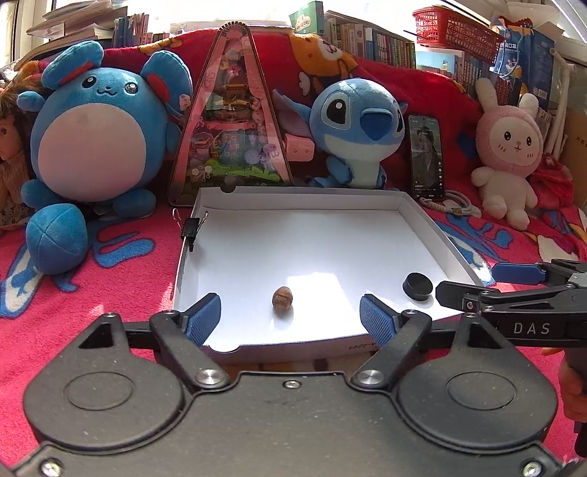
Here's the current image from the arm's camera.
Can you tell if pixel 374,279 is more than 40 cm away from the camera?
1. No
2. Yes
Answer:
1. No
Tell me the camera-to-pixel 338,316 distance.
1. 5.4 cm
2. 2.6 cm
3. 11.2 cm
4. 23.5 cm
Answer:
4. 23.5 cm
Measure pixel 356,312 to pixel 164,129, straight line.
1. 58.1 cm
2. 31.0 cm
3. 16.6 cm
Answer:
2. 31.0 cm
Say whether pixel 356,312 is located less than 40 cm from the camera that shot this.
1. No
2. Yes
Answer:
2. Yes
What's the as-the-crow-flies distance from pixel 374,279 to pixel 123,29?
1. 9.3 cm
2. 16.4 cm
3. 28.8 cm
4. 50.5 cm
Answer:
4. 50.5 cm
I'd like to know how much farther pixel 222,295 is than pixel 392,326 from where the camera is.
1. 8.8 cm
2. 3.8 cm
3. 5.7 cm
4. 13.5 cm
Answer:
4. 13.5 cm
